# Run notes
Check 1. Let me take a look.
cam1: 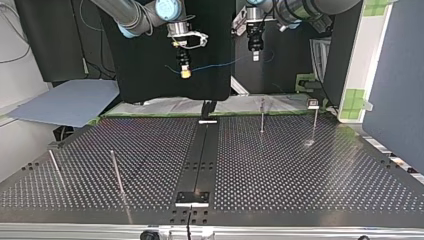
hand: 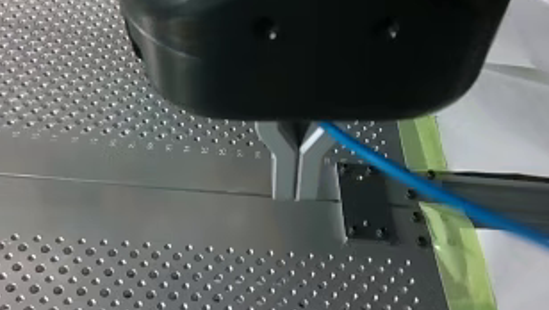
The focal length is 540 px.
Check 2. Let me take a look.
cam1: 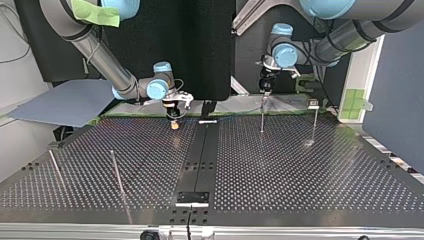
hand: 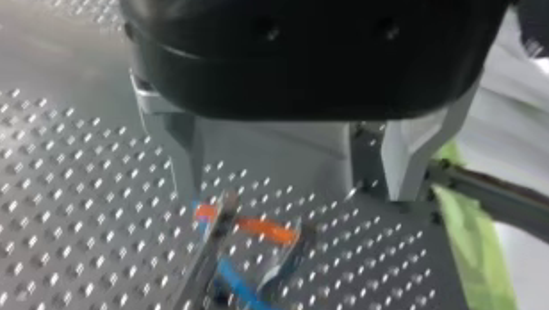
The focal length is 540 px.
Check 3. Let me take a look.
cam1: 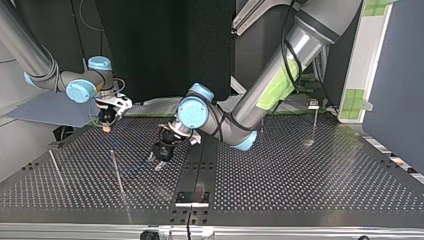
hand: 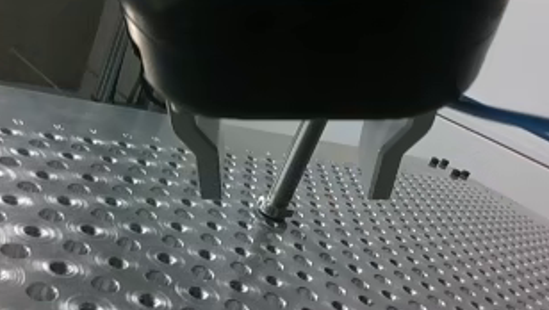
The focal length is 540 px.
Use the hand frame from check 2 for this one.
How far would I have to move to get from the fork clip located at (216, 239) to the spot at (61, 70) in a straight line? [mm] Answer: 322mm
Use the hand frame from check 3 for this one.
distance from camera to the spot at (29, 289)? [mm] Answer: 147mm
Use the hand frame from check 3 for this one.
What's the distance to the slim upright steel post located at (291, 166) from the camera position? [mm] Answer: 267mm
